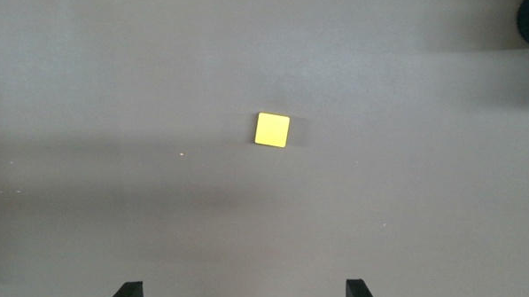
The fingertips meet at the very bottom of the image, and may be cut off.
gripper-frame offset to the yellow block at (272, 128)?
right by 2.2 centimeters, up by 6.7 centimeters, forward by 39.9 centimeters

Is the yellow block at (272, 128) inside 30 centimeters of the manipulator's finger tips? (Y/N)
N

